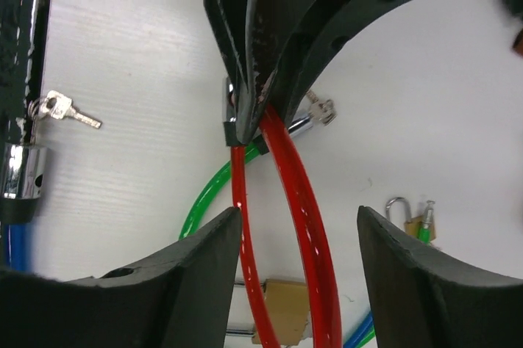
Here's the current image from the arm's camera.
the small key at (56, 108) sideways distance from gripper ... left: 19.3 cm
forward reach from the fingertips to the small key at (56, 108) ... 11.7 cm
